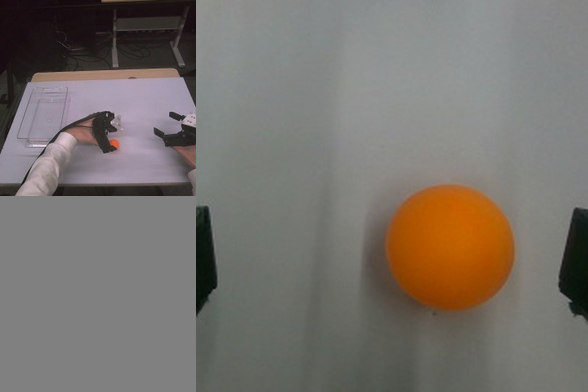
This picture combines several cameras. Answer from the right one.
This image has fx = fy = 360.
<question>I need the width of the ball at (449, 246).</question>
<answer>around 1.6 inches</answer>
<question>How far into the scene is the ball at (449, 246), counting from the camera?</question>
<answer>around 4.1 inches</answer>
